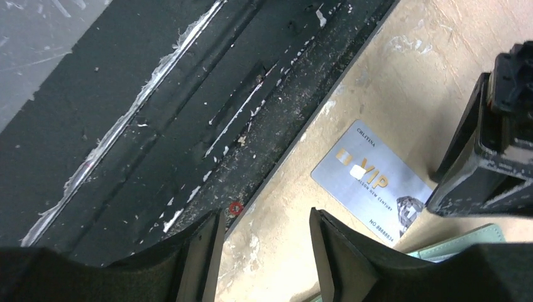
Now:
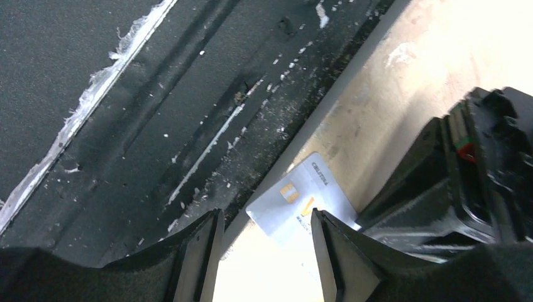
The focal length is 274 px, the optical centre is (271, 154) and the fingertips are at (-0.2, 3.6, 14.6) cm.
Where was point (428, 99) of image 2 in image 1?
[427, 83]
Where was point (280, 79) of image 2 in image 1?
[290, 64]
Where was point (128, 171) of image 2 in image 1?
[178, 129]
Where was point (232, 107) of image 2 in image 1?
[254, 85]
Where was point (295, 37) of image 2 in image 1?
[301, 33]
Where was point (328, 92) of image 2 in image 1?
[335, 81]
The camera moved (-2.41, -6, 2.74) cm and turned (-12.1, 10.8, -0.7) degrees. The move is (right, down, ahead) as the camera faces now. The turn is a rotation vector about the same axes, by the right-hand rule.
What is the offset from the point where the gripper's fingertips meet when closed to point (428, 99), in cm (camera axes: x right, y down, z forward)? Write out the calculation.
In image 1: (427, 83)
Lens distortion: small
With the camera's turn undone = (427, 83) rotated by (12.1, -10.8, 0.7) degrees = (375, 28)
Disparity in y = 28 − 99 = -71 px
Pixels from centre = 28 − 154 = -126 px
Depth = (focal length × move down − pixels from centre × move ahead) / disparity = (274 × (-6) − (-126) × 2.74) / (-71) = (-1644 − (-345.24)) / (-71) = -1298.76 / (-71) = 18.3 cm
Right of the camera = (x − centre x) × depth / focal length = (428 − 271) × 18.3 / 274 = 10.5 cm
Down from the camera = (y − centre y) × depth / focal length = (99 − 154) × 18.3 / 274 = -3.7 cm
Offset = (right, down, depth) − fingertips = (10.5, -3.7, 18.3) − (-0.2, 3.6, 14.6) = (10.7, -7.3, 3.7) cm
Would closing now pinch that exact spot? no
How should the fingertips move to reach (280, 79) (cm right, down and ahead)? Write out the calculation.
In image 1: (290, 64)
Lens distortion: small
With the camera's turn undone = (290, 64) rotated by (12.1, -10.8, 0.7) degrees = (239, -7)
Disparity in y = -7 − 79 = -86 px
Pixels from centre = -7 − 154 = -161 px
Depth = (focal length × move down − pixels from centre × move ahead) / disparity = (274 × (-6) − (-161) × 2.74) / (-86) = (-1644 − (-441.14)) / (-86) = -1202.86 / (-86) = 14.0 cm
Right of the camera = (x − centre x) × depth / focal length = (280 − 271) × 14.0 / 274 = 0.5 cm
Down from the camera = (y − centre y) × depth / focal length = (79 − 154) × 14.0 / 274 = -3.8 cm
Offset = (right, down, depth) − fingertips = (0.5, -3.8, 14.0) − (-0.2, 3.6, 14.6) = (0.7, -7.4, -0.6) cm
Would closing now pinch that exact spot? no
